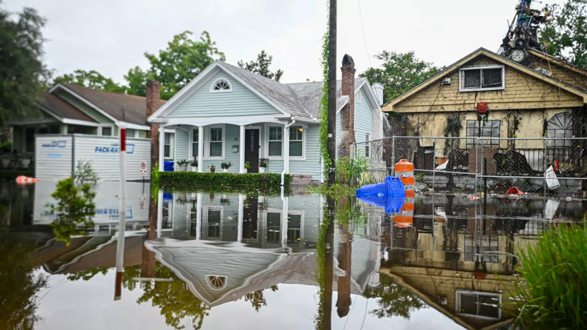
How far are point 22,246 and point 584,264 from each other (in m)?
6.83

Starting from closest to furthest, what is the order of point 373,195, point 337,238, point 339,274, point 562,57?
point 339,274 → point 337,238 → point 373,195 → point 562,57

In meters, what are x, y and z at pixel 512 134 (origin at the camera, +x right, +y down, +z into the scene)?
(9.38, -1.29, 20.89)

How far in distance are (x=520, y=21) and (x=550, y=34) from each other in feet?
25.0

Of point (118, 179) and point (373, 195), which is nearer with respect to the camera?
point (373, 195)

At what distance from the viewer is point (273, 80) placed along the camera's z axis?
27.8 metres

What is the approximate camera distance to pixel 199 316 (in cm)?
415

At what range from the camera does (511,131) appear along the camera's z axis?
68.8 feet

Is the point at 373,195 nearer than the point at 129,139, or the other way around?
the point at 373,195

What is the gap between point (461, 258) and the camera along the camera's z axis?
21.7ft

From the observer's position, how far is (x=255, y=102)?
78.9 feet

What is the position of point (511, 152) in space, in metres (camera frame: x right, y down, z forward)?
(9.25, -0.52, 20.69)

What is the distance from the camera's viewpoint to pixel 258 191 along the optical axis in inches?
757

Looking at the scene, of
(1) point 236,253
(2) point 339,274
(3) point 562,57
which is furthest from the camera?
(3) point 562,57

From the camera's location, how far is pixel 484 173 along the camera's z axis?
46.9 feet

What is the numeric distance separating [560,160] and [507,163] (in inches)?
78.5

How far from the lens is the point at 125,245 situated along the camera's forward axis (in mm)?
7141

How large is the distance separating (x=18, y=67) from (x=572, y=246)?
31.4 metres

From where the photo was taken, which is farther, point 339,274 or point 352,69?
point 352,69

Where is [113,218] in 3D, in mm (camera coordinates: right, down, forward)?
(-3690, 1102, 9953)

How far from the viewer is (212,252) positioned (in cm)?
682

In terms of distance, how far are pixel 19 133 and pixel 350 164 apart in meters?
23.7

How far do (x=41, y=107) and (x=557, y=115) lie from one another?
27.2 m
